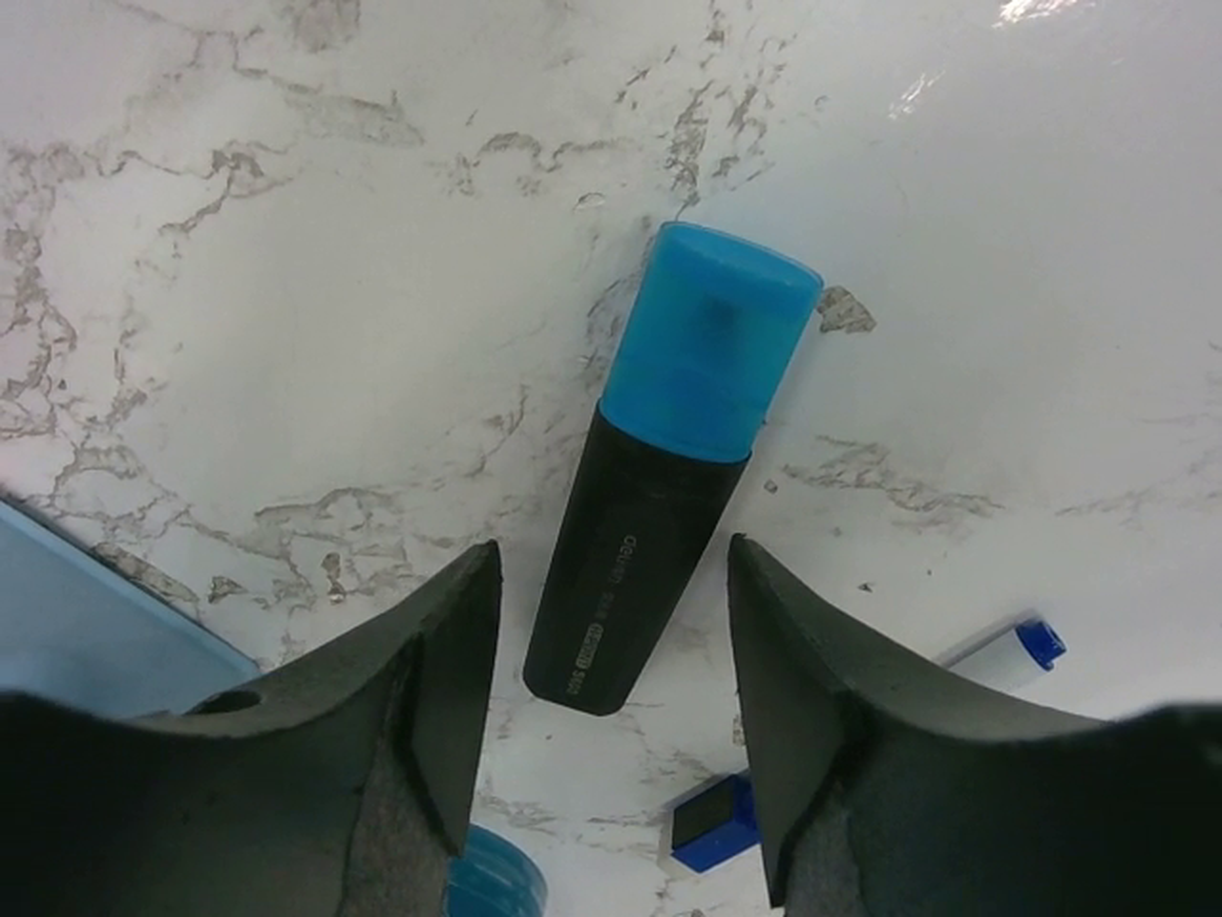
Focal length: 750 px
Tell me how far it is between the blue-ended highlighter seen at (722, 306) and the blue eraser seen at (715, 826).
roughly 5.2 in
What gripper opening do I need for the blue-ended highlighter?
roughly 1.0 in
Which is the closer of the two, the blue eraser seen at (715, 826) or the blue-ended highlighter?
the blue-ended highlighter
